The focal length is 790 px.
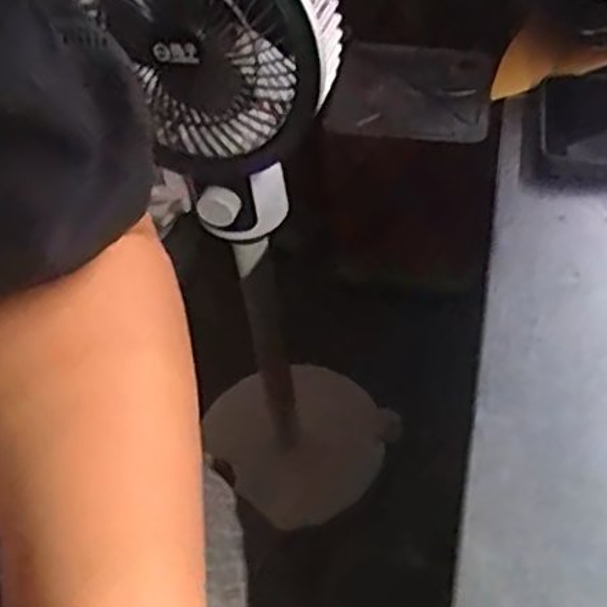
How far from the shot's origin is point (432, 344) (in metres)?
1.238

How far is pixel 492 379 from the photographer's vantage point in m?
0.297

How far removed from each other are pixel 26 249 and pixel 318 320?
1.080m

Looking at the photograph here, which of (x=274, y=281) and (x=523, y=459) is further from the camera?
(x=274, y=281)

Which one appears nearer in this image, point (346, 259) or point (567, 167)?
point (567, 167)

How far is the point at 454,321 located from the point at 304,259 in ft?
0.915

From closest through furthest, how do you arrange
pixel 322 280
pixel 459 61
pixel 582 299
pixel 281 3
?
pixel 582 299 → pixel 281 3 → pixel 459 61 → pixel 322 280

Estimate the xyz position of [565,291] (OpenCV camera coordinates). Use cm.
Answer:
(11.1, -0.5, 32.3)

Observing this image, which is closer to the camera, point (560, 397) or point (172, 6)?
point (560, 397)

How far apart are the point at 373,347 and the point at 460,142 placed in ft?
1.205

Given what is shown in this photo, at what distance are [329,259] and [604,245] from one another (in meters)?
0.962

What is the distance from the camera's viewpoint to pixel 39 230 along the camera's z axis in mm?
273

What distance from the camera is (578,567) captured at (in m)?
0.241

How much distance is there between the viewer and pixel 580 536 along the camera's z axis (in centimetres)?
24.8

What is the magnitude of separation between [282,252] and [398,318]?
22.7 centimetres

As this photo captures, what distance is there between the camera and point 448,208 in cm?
115.5

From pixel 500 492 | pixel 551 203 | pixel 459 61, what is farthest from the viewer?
pixel 459 61

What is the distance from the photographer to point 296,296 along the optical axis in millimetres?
1355

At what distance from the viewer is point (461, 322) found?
1.185 meters

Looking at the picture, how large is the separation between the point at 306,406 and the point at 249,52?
2.322 feet

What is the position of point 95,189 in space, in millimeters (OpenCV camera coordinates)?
(-69, -38, 279)

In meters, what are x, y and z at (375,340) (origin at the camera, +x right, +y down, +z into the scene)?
(0.120, 0.062, 1.302)

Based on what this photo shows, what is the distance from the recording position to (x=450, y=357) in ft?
4.000
